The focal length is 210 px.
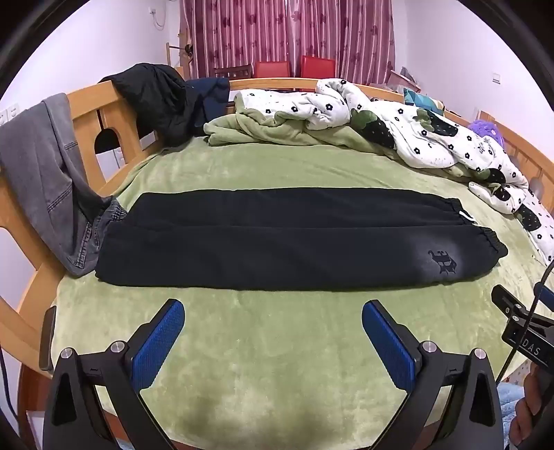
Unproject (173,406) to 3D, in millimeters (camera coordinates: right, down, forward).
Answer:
(-125, 208, 184)

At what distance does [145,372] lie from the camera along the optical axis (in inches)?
2.36

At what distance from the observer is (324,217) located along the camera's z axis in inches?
17.04

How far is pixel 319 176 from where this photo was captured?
575 millimetres

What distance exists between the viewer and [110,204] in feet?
1.471

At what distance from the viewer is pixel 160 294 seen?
0.311 m

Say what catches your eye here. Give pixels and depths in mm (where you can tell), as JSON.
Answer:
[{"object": "grey denim garment", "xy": [52, 180]}, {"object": "pants", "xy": [242, 242], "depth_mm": 360}]

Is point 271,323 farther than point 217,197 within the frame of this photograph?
No

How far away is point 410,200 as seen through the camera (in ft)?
1.556

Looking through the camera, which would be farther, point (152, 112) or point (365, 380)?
point (152, 112)

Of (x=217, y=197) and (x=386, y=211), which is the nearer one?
(x=386, y=211)

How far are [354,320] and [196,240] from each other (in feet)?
0.967

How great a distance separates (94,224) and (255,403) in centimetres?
54.1

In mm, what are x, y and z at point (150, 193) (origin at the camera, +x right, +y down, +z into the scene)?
(-344, -131, 512)

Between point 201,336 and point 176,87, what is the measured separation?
0.866m

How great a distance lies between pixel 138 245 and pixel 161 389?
10.80 inches

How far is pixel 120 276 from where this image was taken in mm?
317

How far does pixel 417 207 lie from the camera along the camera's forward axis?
454 mm
